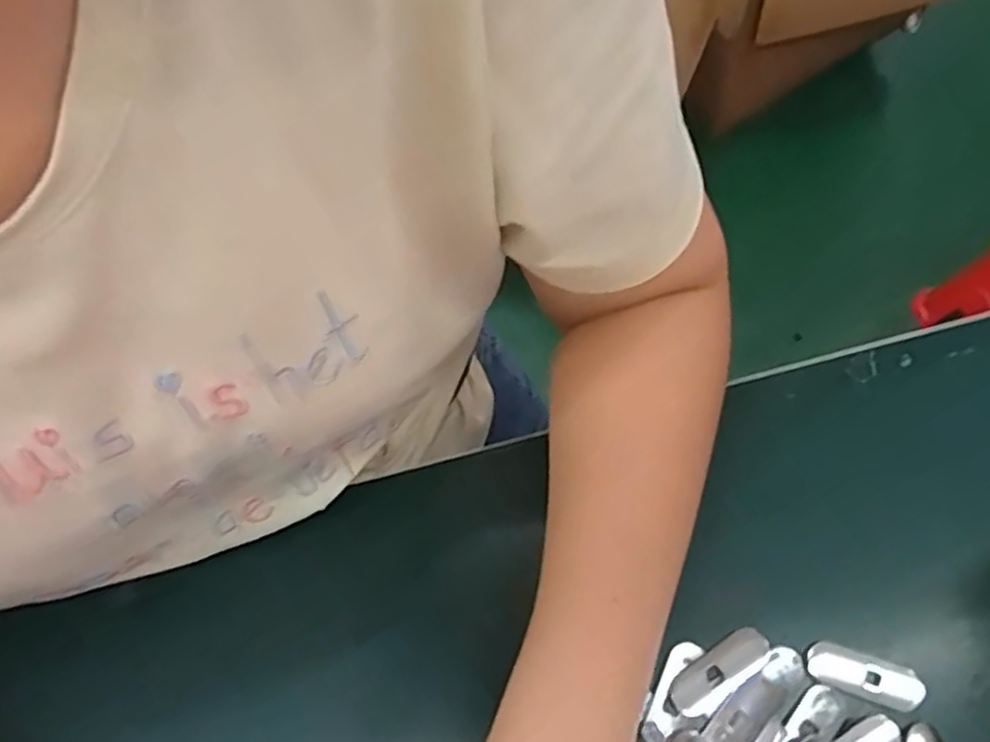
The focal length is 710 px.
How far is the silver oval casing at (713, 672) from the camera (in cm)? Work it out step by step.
Opposite edges: (677, 712), (761, 634)
Real size ≈ 5.2 cm
Size in pixels = sqrt((761 - 677)^2 + (712 - 634)^2) = 115 px
Depth = focal length * real size / size in pixels = 710 * 5.2 / 115 = 32.1 cm
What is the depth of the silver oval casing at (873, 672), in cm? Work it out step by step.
Opposite edges: (805, 655), (925, 697)
Real size ≈ 5.8 cm
Size in pixels = sqrt((925 - 805)^2 + (697 - 655)^2) = 127 px
Depth = focal length * real size / size in pixels = 710 * 5.8 / 127 = 32.4 cm
